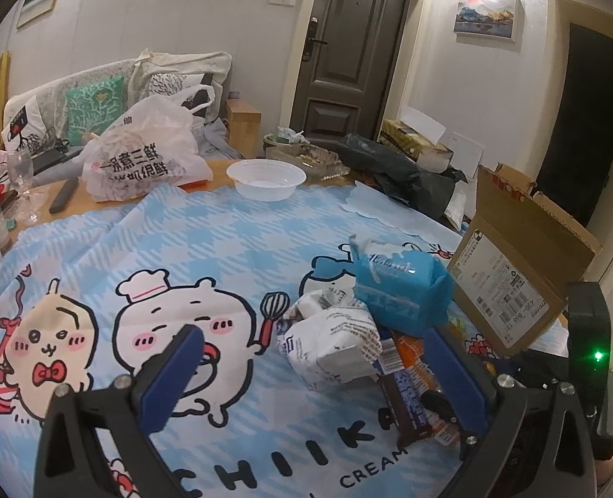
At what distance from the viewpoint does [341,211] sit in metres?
0.443

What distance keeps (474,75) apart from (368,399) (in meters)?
2.066

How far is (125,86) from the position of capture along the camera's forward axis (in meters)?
0.988

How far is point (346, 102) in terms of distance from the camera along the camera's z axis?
1927 millimetres

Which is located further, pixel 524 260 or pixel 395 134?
pixel 395 134

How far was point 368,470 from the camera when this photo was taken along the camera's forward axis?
0.433 ft

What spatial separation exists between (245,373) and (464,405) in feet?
0.547

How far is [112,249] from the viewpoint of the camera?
0.833 ft

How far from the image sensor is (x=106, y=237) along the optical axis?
9.89 inches

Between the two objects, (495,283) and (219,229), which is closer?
(495,283)

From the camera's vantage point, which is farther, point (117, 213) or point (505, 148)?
point (505, 148)

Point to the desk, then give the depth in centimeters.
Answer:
[238, 234], 33.9 centimeters

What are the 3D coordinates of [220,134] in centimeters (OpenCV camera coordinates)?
(-41.8, -55.4, 112.0)

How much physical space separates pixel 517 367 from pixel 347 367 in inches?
6.46

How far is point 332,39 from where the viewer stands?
152.3cm

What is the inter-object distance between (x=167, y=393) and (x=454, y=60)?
229.4 cm

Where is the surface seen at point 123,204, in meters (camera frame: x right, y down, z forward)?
(-0.308, -0.075, 0.352)

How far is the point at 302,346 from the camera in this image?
6.52 inches

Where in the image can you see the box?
(523, 268)
